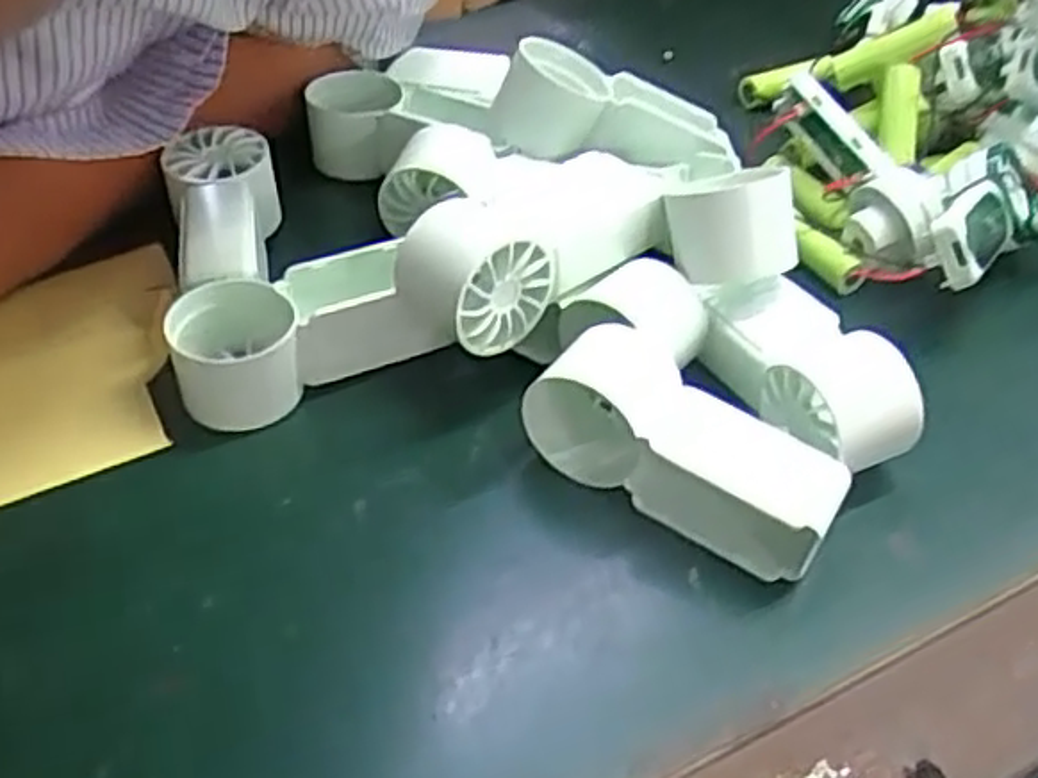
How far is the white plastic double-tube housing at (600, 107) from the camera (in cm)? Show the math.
Opposite edges: (508, 69), (739, 167)
Real size ≈ 9.7 cm
Apparent size = √((739 - 508)² + (167 - 69)²) = 251 px
Focal length ≈ 1060 px
Distance from the camera = focal length × real size / apparent size = 1060 × 9.7 / 251 = 41.0 cm
